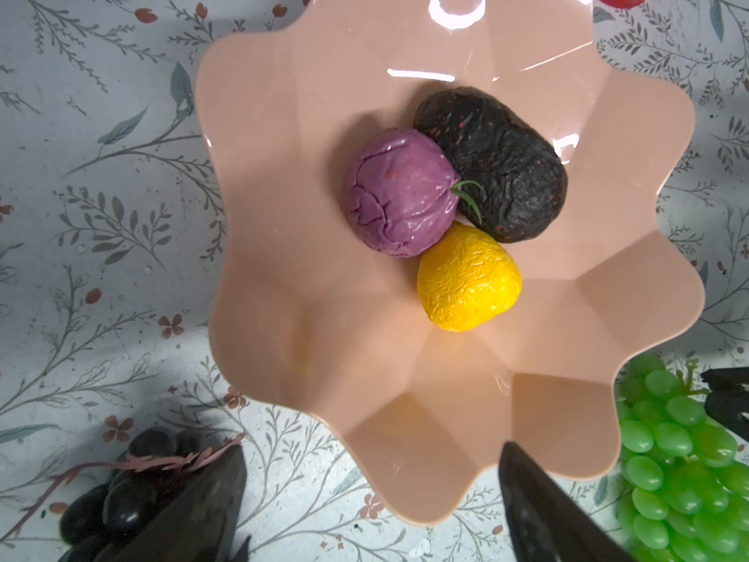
- In the unaltered camera image, is the yellow lemon to the right or left of the gripper?
- right
- If the photo is cropped starting at the upper edge, would the yellow lemon be removed before the dark bumpy avocado?
- no
- If you push the dark bumpy avocado toward the centre of the photo, on which side of it are you, left or right?
- right
- If the photo were flipped upside down, which of the dark bumpy avocado or the yellow lemon would end up nearer the top edge?
- the yellow lemon
